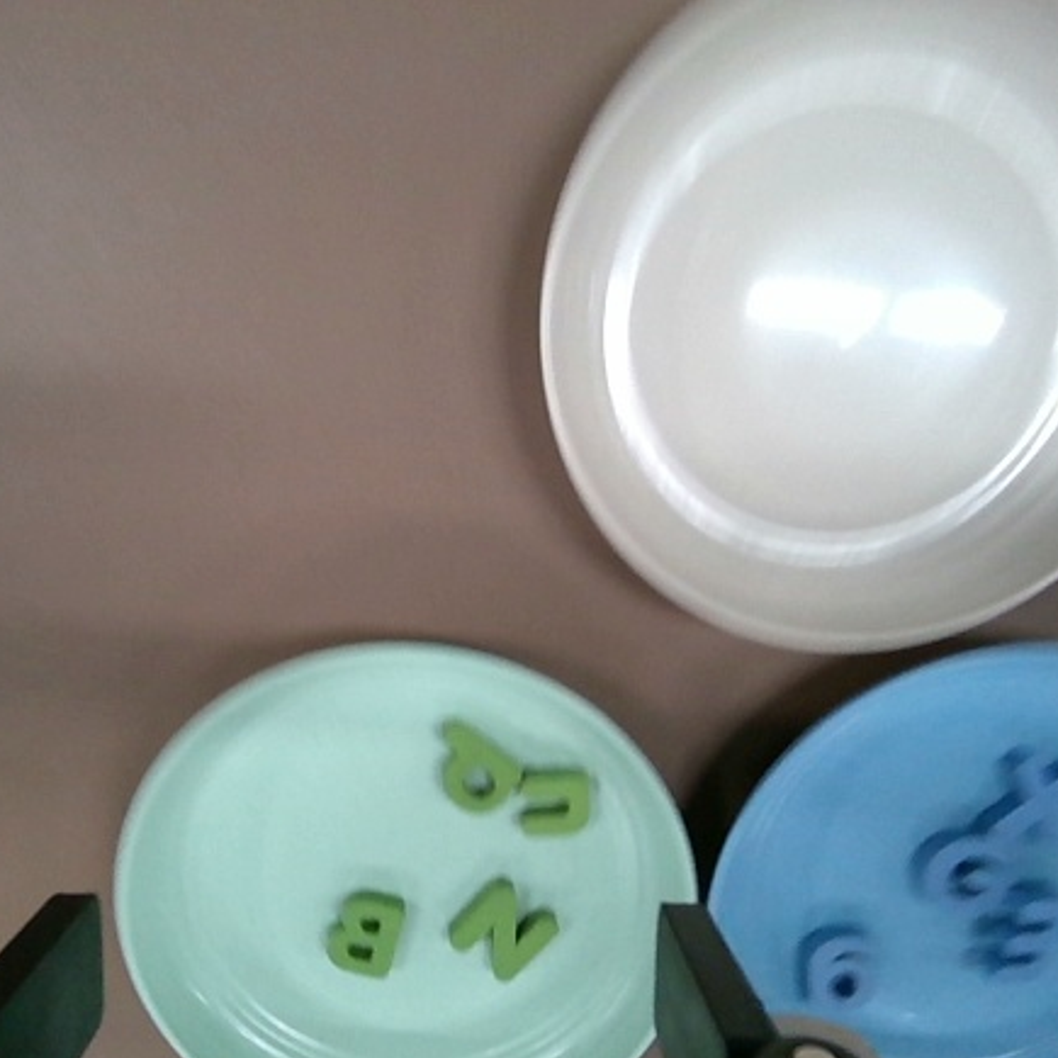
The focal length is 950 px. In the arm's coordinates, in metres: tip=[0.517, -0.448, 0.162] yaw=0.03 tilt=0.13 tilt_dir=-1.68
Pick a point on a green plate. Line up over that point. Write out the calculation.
Green plate: pixel (317, 798)
Going straight down, the gripper lands at: (417, 675)
Gap right in the picture ≈ -0.037 m
Gap up in the picture ≈ -0.048 m
Picture right, in the arm's axes = (cos(yaw), sin(yaw)) = (cos(0.03), sin(0.03)) = (1.000, 0.030)
Picture up, in the arm's axes = (-sin(yaw), cos(yaw)) = (-0.030, 1.000)
Move = gap right * picture right + gap up * picture up = -0.037 * (1.000, 0.030) + (-0.048) * (-0.030, 1.000) = (-0.036, -0.049) m
New position = tip + move = (0.517, -0.448) + (-0.036, -0.049) = (0.481, -0.497) m
Length of the move = sqrt((-0.036)^2 + (-0.049)^2) = 0.061 m
Already lined up (within 0.02 m)? 0.061 >= 0.02, so no
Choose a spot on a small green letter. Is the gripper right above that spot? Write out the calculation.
Small green letter: pixel (361, 944)
Going straight down, the gripper lands at: (417, 675)
Gap right in the picture ≈ -0.024 m
Gap up in the picture ≈ -0.106 m
Picture right, in the arm's axes = (cos(yaw), sin(yaw)) = (cos(0.03), sin(0.03)) = (1.000, 0.030)
Picture up, in the arm's axes = (-sin(yaw), cos(yaw)) = (-0.030, 1.000)
Move = gap right * picture right + gap up * picture up = -0.024 * (1.000, 0.030) + (-0.106) * (-0.030, 1.000) = (-0.021, -0.107) m
New position = tip + move = (0.517, -0.448) + (-0.021, -0.107) = (0.496, -0.555) m
Length of the move = sqrt((-0.021)^2 + (-0.107)^2) = 0.109 m
Lined up (within 0.02 m)? 0.109 >= 0.02, so no
